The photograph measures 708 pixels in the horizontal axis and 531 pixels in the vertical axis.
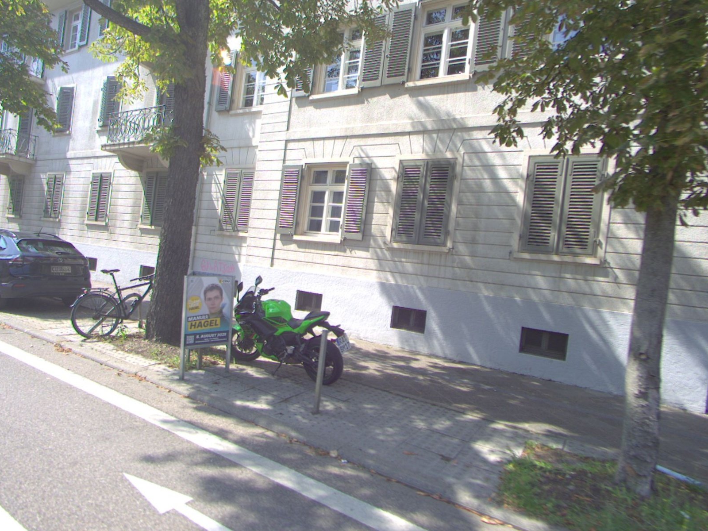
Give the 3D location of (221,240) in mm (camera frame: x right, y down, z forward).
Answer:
(-3754, -686, 12231)

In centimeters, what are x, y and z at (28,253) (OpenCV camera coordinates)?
(-629, -23, 824)

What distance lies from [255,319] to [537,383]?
469cm

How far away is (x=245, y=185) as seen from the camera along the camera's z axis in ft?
39.8

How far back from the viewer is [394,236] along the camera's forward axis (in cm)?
931

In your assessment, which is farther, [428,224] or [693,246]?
[428,224]

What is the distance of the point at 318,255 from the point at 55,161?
13725 mm

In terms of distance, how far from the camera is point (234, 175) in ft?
40.3

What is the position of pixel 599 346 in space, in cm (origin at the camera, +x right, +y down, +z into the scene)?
(404, 130, 731)

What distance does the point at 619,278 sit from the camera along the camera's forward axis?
7295 mm

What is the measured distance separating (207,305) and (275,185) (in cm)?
614

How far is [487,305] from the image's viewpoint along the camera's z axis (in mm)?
8220

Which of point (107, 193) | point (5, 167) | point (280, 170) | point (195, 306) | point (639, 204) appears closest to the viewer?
point (639, 204)

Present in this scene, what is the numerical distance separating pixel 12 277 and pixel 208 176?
586cm

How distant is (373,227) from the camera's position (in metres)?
9.59

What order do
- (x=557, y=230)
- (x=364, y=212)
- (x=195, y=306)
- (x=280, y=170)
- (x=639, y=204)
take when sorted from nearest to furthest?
(x=639, y=204) → (x=195, y=306) → (x=557, y=230) → (x=364, y=212) → (x=280, y=170)

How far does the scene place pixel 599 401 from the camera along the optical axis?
6.65 m

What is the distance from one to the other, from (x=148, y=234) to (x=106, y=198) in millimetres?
2854

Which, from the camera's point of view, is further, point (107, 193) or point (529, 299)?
point (107, 193)

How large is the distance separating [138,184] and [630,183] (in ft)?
47.6

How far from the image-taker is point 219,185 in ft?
41.0

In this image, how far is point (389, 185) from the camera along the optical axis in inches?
373

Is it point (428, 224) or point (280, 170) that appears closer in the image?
point (428, 224)
